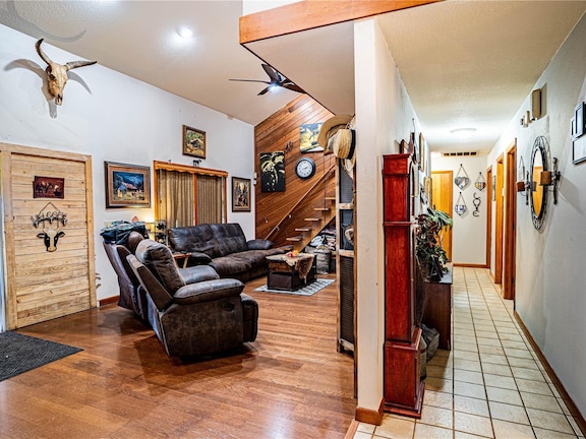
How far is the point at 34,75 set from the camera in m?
4.09

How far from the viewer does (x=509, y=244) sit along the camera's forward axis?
466 cm

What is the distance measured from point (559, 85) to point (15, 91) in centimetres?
511

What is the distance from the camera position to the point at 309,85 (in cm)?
308

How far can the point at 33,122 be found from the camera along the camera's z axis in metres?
4.08

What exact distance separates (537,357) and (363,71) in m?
2.64

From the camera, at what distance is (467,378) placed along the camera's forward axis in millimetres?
2489

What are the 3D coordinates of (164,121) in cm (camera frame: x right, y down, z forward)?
(-210, -160, 587)

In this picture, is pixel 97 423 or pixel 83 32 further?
pixel 83 32

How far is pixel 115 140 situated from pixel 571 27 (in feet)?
16.8

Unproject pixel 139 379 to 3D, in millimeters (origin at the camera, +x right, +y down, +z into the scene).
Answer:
(-1108, 1163, 2613)

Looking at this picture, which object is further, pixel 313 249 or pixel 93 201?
pixel 313 249

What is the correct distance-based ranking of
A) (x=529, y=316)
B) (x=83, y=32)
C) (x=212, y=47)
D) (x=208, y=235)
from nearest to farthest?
(x=529, y=316)
(x=83, y=32)
(x=212, y=47)
(x=208, y=235)

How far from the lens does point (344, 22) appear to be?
200 centimetres

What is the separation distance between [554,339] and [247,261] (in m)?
4.42

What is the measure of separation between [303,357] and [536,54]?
2.89m

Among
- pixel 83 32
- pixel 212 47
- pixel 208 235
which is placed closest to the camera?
pixel 83 32

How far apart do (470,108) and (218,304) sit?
10.9 feet

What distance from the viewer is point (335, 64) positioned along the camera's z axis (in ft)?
8.55

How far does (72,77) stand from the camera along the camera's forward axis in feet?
14.8

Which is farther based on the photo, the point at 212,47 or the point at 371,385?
the point at 212,47

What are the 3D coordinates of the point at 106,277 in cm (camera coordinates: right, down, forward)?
(-253, 79, 490)

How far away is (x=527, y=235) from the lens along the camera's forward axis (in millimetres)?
3356
